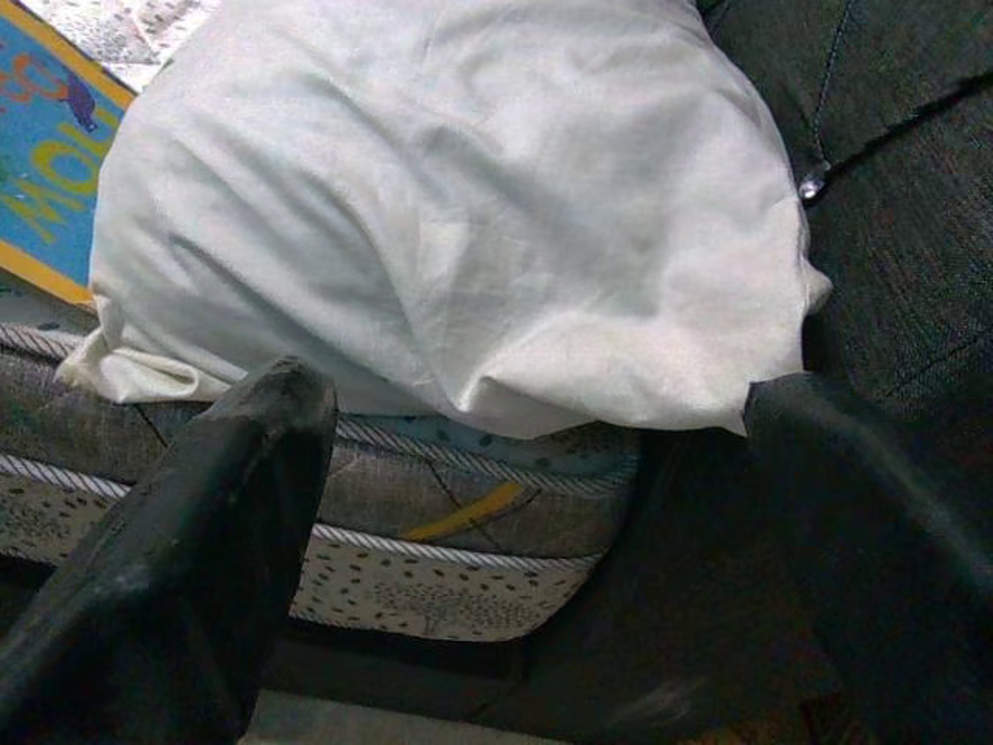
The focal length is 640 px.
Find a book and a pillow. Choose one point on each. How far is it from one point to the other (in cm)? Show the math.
Book: pixel (64, 107), depth: about 33.2 cm
Pillow: pixel (515, 216), depth: about 24.6 cm
Offset in the image plane: about 24.6 cm
Depth offset = 33.2 - 24.6 = 8.6 cm
Distance = sqrt(offset in the image plane^2 + depth offset^2) = sqrt(24.6^2 + 8.6^2) = 26.1 cm
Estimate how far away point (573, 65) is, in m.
0.270
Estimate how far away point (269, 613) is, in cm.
7.4
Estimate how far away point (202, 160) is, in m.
0.265
